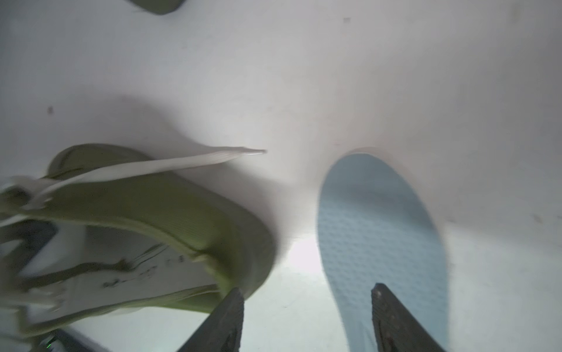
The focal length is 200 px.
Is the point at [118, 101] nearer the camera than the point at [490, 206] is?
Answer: no
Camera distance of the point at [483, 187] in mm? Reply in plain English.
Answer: It's about 116mm away.
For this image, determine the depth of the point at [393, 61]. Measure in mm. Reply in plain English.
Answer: Its depth is about 123mm.
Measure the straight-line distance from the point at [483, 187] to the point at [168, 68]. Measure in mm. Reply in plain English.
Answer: The distance is about 253mm.
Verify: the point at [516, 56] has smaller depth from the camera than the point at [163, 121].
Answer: yes
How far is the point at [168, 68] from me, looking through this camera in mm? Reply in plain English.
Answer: 179mm.
